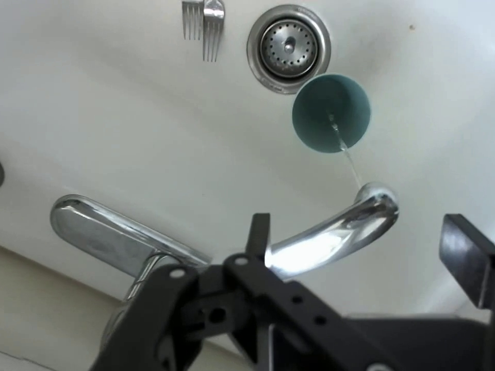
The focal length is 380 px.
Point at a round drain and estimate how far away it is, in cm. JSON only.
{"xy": [287, 49], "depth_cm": 53.0}
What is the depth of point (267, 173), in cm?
59.7
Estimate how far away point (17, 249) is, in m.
0.42
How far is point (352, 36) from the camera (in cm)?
51.5
